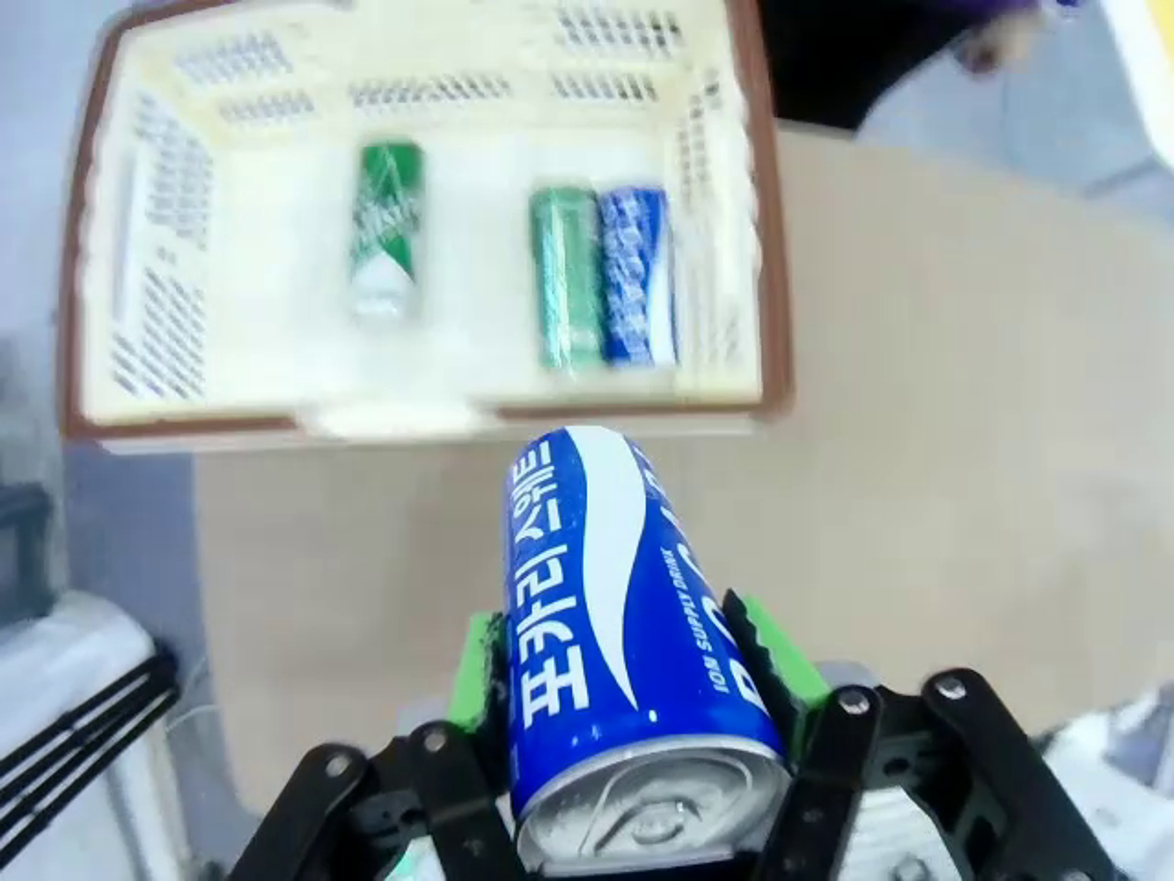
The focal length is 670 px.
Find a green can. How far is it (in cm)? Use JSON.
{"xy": [564, 211], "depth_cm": 45.0}
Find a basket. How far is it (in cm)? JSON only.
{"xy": [210, 329], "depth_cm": 45.6}
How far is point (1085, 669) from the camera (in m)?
0.587
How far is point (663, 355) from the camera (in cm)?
46.1
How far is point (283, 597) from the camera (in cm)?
48.4
